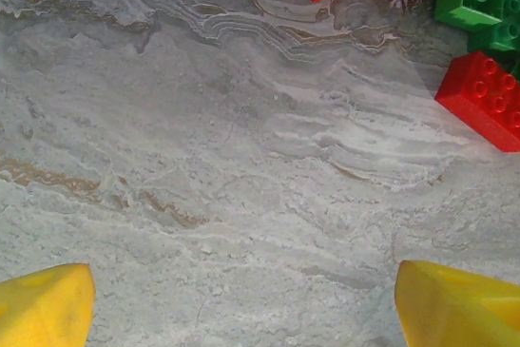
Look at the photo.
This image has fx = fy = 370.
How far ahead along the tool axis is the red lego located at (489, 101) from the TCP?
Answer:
13.7 centimeters
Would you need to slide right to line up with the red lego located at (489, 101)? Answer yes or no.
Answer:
yes
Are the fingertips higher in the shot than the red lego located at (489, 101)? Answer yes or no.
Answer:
no
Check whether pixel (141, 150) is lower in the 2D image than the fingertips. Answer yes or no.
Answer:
no
